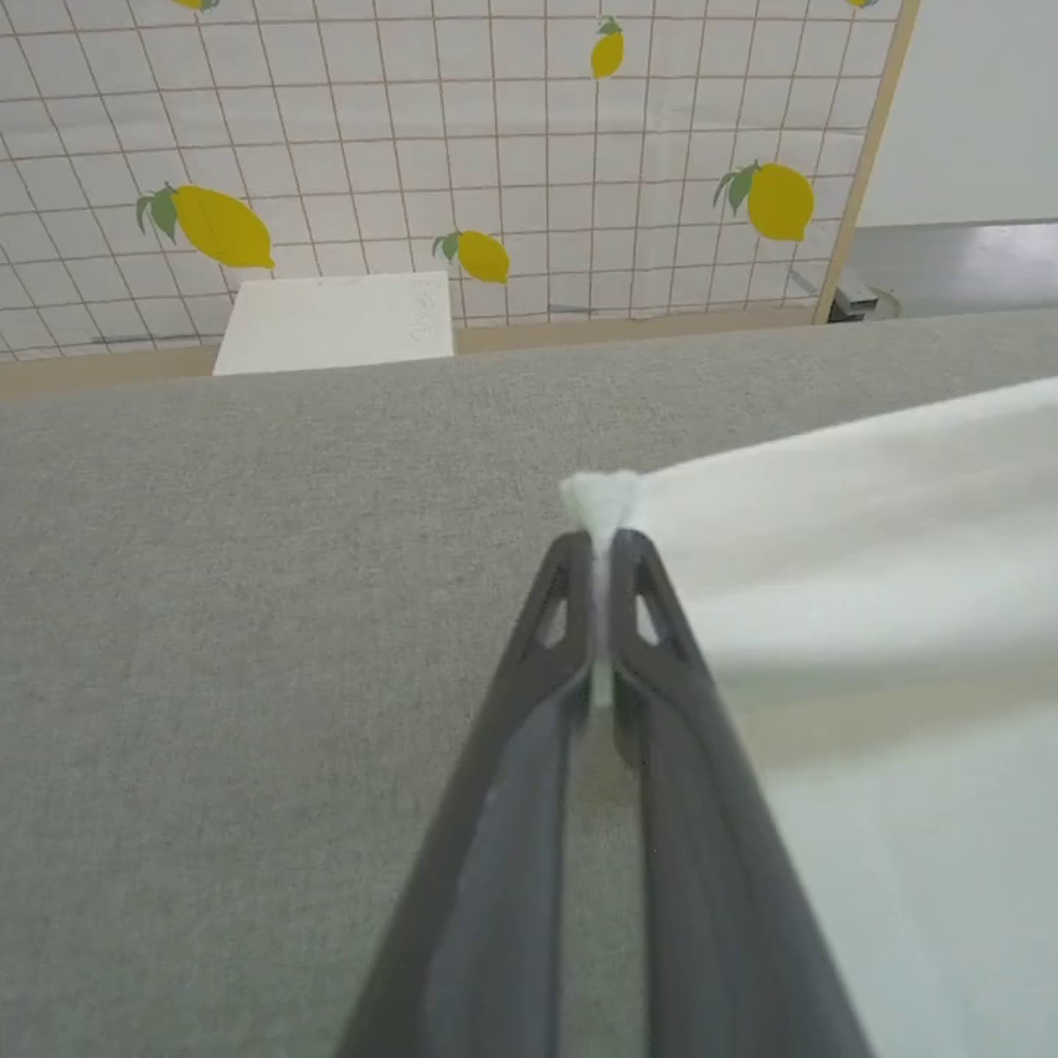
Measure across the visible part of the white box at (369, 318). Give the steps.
True span: about 22.5 cm
Endpoints: (226, 328), (449, 313)
Apparent span = sqrt((449 - 226)^2 + (328 - 313)^2) = 224 px
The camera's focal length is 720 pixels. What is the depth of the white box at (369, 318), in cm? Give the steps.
Depth = focal length * true span / apparent span = 720 * 22.5 / 224 = 72.3 cm
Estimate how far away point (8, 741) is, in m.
0.197
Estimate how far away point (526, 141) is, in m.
0.724
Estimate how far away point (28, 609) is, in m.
0.230
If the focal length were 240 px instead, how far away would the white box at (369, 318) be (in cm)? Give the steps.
Depth = focal length * true span / apparent span = 240 * 22.5 / 224 = 24.1 cm
